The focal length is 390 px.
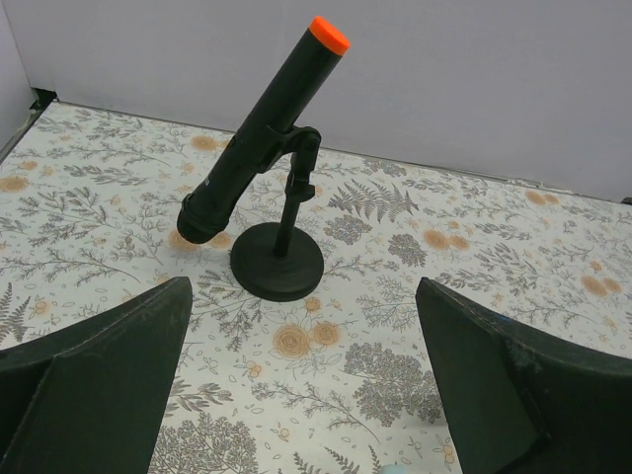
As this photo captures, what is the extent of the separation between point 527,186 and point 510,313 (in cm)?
34.9

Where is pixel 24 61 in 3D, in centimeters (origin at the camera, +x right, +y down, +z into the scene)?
(-42.8, -26.9, 57.6)

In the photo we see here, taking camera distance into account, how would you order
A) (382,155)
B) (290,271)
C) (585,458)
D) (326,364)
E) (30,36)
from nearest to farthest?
(585,458), (326,364), (290,271), (30,36), (382,155)

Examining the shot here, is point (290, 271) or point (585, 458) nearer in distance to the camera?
point (585, 458)

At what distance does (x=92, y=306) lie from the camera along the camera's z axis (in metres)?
0.39

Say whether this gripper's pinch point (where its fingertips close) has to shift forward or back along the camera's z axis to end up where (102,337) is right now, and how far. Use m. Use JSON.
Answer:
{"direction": "back", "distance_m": 0.063}

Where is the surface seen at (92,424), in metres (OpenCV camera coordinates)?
(-0.046, 0.039, 0.082)

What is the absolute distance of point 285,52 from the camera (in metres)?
0.58

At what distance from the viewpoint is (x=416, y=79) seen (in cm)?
61.6

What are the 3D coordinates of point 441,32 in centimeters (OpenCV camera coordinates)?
(19.7, -30.7, 56.5)

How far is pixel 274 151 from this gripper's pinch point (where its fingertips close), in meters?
0.21

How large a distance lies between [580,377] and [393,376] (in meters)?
0.38

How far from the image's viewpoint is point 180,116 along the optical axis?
0.65 m

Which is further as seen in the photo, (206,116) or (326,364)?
(206,116)

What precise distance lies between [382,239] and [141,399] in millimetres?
475

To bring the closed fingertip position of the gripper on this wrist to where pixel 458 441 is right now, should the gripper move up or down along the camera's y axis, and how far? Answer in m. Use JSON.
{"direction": "down", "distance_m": 0.040}

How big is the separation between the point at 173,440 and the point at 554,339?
330 mm

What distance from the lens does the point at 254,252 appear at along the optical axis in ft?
1.52

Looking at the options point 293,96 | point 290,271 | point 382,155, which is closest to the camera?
point 293,96

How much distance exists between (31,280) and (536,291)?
2.090ft

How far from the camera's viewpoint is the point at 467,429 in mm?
104

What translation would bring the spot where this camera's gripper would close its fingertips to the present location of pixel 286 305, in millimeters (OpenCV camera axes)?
(-23, 56, 295)

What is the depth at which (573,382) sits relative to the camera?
63mm

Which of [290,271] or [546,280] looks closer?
[290,271]

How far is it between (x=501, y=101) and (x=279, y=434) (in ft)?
2.02

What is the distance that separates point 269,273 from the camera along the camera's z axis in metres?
0.45

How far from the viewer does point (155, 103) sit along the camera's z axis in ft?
2.06
